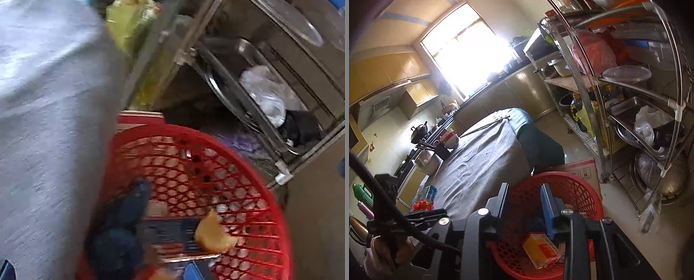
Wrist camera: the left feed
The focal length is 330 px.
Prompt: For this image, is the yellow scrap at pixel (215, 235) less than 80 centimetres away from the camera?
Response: Yep

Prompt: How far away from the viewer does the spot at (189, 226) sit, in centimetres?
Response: 37.3

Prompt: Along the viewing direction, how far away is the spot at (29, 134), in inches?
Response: 7.7

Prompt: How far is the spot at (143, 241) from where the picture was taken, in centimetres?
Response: 33.7

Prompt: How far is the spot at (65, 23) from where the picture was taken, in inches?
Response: 11.0

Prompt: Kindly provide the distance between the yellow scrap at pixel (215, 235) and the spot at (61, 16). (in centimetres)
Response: 29.1

